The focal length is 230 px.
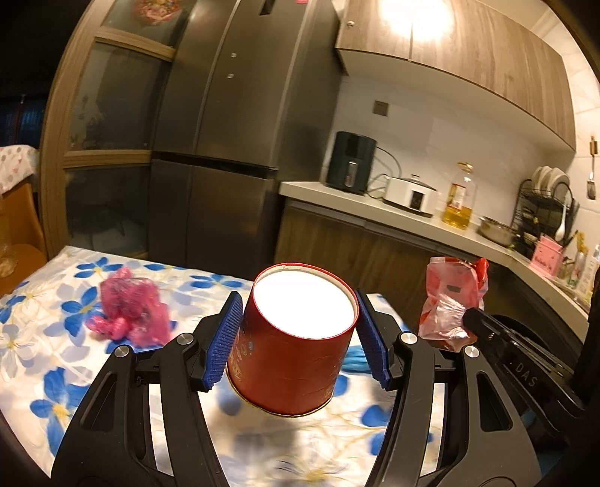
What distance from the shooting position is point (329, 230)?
846 millimetres

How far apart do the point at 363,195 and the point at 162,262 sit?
43.79 inches

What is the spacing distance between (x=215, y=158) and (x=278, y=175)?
249 mm

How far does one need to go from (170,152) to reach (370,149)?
0.96 m

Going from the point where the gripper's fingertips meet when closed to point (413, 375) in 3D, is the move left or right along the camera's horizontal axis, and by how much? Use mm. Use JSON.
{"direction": "right", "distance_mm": 36}

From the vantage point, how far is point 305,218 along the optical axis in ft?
2.84

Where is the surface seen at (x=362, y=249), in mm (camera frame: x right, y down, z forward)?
(240, 42, 818)

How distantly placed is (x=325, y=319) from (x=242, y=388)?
0.07 meters

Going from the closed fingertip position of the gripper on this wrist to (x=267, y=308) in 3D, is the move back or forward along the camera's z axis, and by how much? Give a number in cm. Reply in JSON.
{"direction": "back", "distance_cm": 4.5}

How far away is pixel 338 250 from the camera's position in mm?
852

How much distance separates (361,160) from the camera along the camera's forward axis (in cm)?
103.8

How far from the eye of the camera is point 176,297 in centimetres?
31.4

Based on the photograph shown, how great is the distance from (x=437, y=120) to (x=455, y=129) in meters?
0.12

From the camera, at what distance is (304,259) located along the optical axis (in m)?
0.91

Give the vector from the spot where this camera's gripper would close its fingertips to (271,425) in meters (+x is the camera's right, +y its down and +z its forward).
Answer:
(-0.025, 0.146, 0.034)

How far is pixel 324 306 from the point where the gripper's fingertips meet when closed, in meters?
0.04

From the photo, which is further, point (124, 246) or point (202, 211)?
point (124, 246)

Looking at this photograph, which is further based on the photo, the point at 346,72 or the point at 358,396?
the point at 346,72

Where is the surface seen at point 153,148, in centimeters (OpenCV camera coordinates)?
(-72.0, -44.8, 91.4)

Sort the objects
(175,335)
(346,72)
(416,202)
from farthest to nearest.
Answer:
(346,72)
(416,202)
(175,335)

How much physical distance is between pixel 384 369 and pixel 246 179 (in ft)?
2.54

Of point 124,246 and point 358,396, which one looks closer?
point 358,396

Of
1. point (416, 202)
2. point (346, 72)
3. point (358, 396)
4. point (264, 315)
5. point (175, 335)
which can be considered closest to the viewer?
point (264, 315)

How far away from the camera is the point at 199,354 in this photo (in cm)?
6.7

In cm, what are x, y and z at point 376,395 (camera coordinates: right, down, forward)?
(9.7, 19.2, 21.8)

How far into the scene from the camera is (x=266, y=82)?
0.65m

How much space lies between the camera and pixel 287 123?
732 millimetres
